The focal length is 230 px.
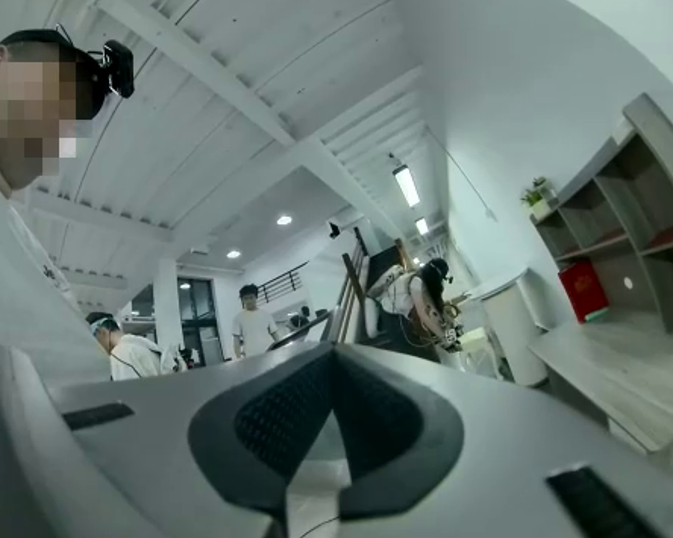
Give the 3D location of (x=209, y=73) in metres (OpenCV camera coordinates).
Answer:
(-0.775, -1.111, 0.944)

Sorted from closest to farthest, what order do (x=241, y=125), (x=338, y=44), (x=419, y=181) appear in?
(x=338, y=44)
(x=241, y=125)
(x=419, y=181)

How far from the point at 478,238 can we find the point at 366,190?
1.760 meters

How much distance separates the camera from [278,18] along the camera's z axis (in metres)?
0.882

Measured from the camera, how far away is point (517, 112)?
2.466 feet

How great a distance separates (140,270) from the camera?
2938 millimetres

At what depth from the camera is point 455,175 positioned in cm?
239.3

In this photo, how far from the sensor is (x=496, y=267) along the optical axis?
271.0 cm

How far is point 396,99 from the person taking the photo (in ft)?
5.845

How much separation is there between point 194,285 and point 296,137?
4070 millimetres

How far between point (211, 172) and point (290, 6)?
1617mm

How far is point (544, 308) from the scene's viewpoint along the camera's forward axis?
1656 millimetres

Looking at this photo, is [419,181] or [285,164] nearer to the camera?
[285,164]

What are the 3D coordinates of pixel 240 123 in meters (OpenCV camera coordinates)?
(-0.822, -1.175, 1.576)

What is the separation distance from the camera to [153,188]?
1.874 metres

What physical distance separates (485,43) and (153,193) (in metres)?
2.924

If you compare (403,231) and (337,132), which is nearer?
(337,132)

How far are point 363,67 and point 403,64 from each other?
0.340 metres

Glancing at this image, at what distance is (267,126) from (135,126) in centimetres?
108.5

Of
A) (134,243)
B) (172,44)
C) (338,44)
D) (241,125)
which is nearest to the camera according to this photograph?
(172,44)

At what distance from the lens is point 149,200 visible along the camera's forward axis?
1994 millimetres

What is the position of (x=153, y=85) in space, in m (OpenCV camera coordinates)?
(-1.289, -1.175, 1.003)

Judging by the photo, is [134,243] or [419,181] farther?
[419,181]
